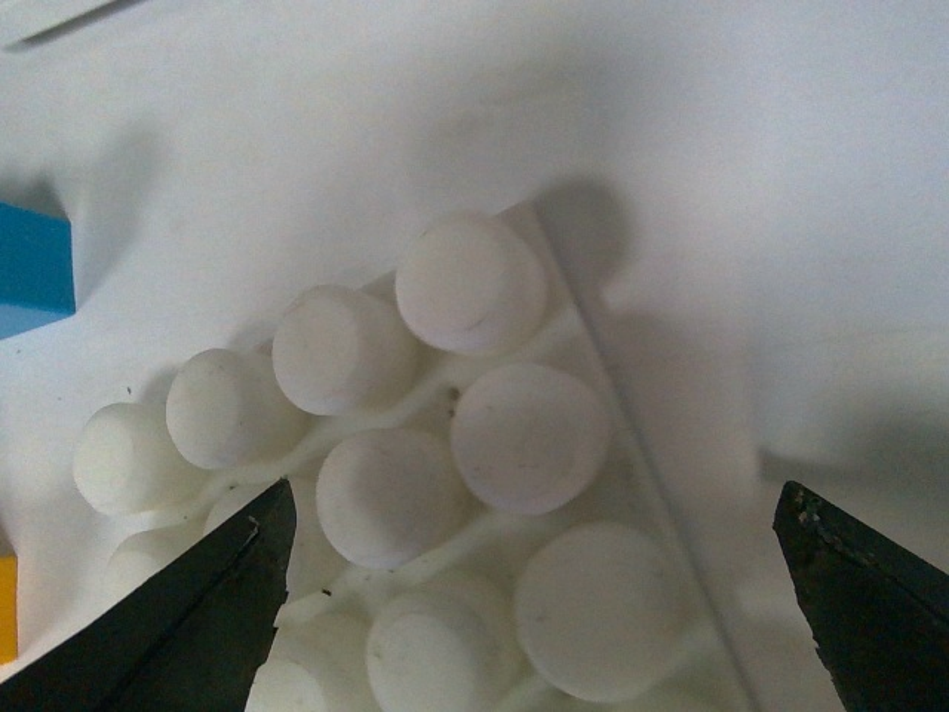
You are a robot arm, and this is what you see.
In the photo, does the yellow block at (8, 562) appear to the left of the hand? Return a boolean. True
Looking down the gripper's axis, how far ahead of the tips is the yellow block at (8, 562)? Roughly is fine. 59 millimeters
Is moving up or moving down in the wrist cam view what aims the gripper at the yellow block at (8, 562)? Down
